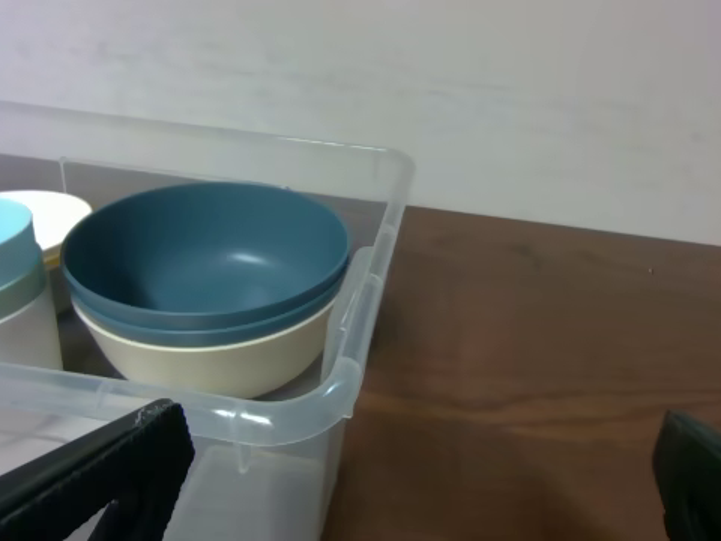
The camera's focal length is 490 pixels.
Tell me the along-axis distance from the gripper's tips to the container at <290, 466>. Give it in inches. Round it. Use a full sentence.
In the gripper's forward direction, the gap from the tips to the container at <290, 466> measures 5 in.

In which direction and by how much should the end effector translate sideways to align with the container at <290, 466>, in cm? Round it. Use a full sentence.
In the left-right direction, the container at <290, 466> is displaced from the claw by 7 cm left.

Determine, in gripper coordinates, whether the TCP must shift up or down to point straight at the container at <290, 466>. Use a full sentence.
In the gripper frame, pointing straight at the container at <290, 466> requires the gripper to move down.

